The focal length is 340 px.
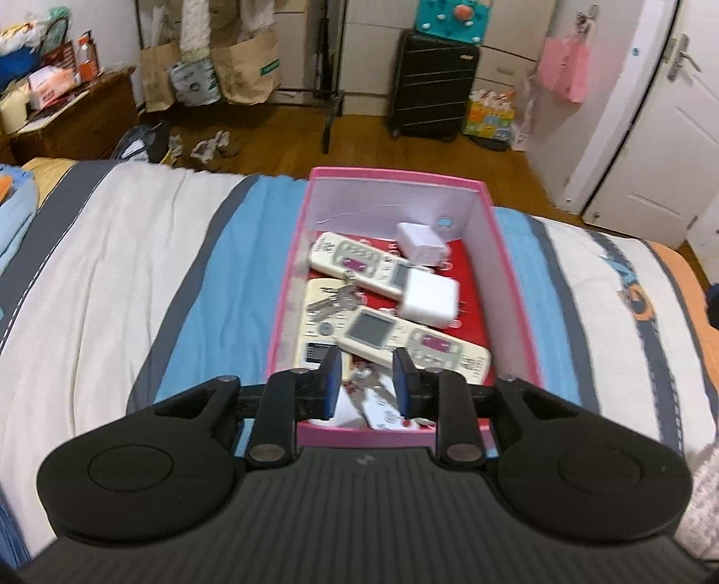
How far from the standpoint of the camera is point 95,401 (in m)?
0.27

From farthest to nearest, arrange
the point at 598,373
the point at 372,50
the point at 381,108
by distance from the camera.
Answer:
the point at 381,108 → the point at 372,50 → the point at 598,373

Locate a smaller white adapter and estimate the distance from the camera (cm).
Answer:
(420, 243), 38.5 cm

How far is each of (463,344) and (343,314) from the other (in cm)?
12.7

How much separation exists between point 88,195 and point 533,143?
1820mm

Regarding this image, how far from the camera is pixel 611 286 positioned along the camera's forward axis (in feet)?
1.43

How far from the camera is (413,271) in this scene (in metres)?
0.35

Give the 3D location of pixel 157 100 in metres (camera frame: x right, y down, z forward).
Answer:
(-0.931, -0.803, 1.171)

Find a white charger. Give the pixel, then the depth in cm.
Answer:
[429,299], 33.0 cm

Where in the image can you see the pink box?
[512, 288]

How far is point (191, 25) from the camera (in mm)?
776

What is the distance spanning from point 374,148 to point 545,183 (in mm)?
828

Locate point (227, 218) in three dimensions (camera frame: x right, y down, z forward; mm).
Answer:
(-197, -87, 459)

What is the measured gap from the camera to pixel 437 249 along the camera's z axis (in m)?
0.39

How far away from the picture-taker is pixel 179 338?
1.103 ft

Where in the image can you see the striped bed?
[135,252]

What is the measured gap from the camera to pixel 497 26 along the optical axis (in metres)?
1.18

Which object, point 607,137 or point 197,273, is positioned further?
point 607,137

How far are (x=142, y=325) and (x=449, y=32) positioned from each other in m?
1.45

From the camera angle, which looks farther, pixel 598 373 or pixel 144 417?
pixel 598 373

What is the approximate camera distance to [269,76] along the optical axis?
1222 millimetres
